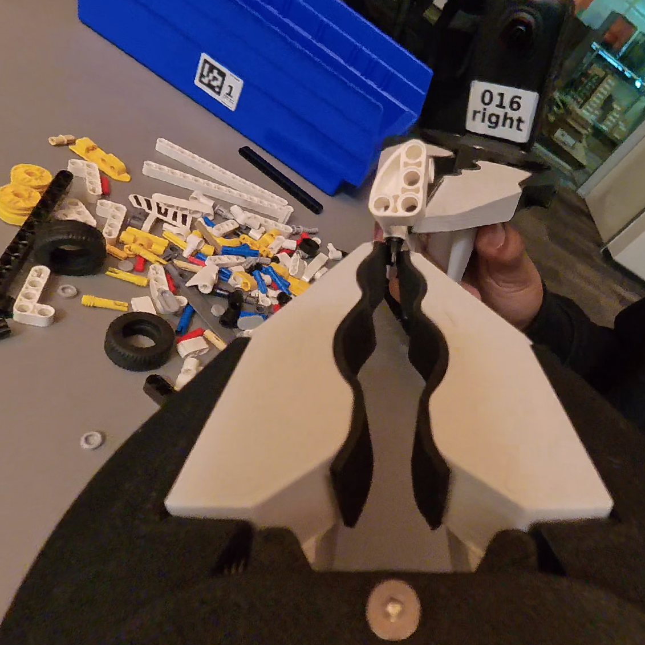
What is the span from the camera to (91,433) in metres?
0.22

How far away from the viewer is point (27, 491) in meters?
0.20

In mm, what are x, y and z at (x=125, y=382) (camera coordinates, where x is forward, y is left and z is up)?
(246, 91, -28)

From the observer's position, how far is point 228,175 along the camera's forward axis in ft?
1.23

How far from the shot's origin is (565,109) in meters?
4.12

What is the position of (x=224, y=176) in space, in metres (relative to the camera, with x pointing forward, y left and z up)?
(0.371, 0.071, 0.116)

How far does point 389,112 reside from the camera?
0.54 m

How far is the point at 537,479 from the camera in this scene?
0.213 ft

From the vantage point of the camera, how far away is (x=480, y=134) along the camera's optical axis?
26.6cm

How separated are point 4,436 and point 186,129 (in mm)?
280

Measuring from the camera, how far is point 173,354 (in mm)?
265

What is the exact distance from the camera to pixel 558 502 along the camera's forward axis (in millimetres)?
62

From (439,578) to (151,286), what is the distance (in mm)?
257

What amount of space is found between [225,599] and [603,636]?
0.134 feet

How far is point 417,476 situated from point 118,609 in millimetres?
228

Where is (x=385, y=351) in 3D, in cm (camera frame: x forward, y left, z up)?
(33.6, -5.0, -1.9)
